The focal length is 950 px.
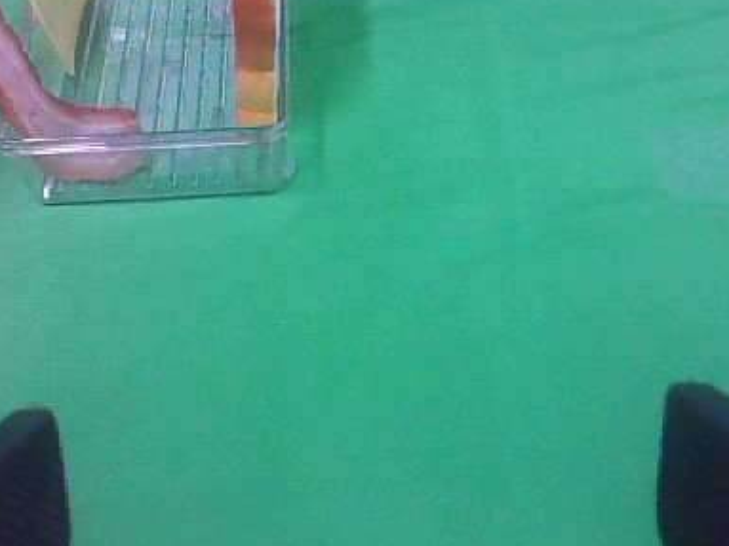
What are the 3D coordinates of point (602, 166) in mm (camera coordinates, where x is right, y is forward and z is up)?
(116, 464, 52)

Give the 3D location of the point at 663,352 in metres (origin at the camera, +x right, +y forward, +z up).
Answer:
(0.124, 0.402, -0.033)

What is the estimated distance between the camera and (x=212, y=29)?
1.733 feet

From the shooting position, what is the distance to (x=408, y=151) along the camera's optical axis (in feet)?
1.550

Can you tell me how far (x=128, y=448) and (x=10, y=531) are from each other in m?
0.288

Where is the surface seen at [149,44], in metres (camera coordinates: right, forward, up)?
(-0.120, 0.522, 0.127)

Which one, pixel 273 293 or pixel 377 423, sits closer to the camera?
pixel 377 423

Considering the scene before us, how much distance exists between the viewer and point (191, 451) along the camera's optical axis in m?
0.380

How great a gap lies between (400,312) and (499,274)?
1.93 inches

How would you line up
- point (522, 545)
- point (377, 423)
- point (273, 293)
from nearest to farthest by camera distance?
point (522, 545)
point (377, 423)
point (273, 293)

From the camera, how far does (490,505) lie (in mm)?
364

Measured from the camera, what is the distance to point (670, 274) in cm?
42.5

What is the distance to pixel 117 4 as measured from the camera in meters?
0.544

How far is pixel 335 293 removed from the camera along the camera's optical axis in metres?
0.422

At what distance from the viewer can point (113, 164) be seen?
449 mm

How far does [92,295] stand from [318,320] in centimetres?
10.2

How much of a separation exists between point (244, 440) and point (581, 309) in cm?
15.4

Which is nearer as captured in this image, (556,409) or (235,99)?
(556,409)

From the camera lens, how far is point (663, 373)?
1.298 feet

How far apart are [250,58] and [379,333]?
144 mm

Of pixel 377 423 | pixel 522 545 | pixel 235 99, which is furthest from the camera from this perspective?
pixel 235 99

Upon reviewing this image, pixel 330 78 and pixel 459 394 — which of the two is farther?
pixel 330 78

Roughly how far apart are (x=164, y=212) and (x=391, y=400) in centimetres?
14.6
